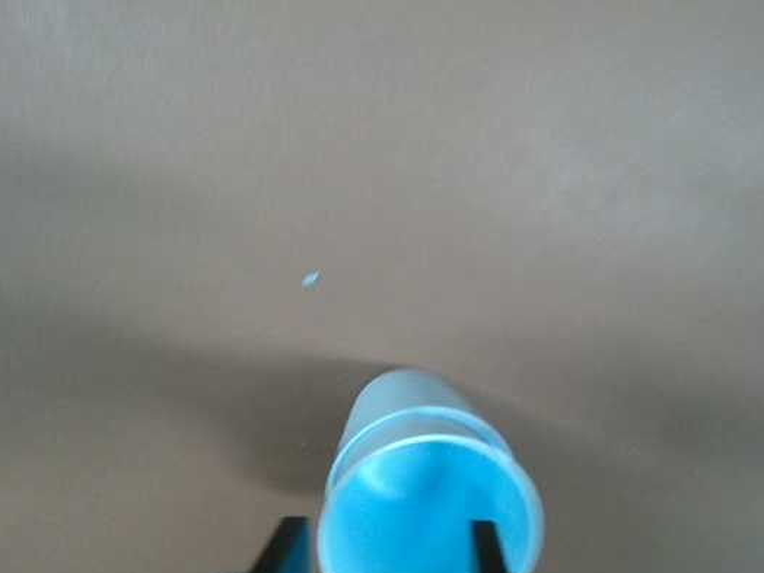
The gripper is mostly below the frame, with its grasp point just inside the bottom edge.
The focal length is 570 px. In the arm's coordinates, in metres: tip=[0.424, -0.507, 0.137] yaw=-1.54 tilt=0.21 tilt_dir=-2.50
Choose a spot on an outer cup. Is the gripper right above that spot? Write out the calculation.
Outer cup: pixel (397, 397)
Where the gripper would land: (370, 406)
Gap right in the picture ≈ 0.011 m
Gap up in the picture ≈ 0.023 m
Picture right, in the arm's axes = (cos(yaw), sin(yaw)) = (cos(-1.54), sin(-1.54)) = (0.031, -1.000)
Picture up, in the arm's axes = (-sin(yaw), cos(yaw)) = (1.000, 0.031)
Move = gap right · picture right + gap up · picture up = 0.011 · (0.031, -1.000) + 0.023 · (1.000, 0.031) = (0.023, -0.010) m
Goal = tip + move = (0.424, -0.507) + (0.023, -0.010) = (0.447, -0.517) m
Length of the move = √(0.023² + (-0.010)²) = 0.025 m
Lined up (within 0.02 m)? 0.025 ≥ 0.02, so no
